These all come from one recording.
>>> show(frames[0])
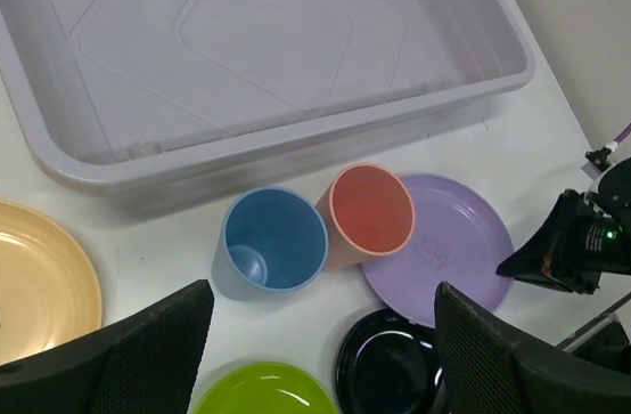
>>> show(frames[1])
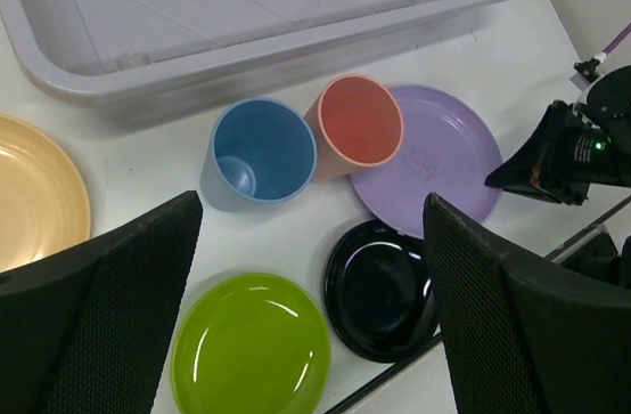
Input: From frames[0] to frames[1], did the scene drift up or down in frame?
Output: Up
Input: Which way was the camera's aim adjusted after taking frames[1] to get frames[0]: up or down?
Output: Up
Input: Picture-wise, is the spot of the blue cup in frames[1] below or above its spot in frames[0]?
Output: Above
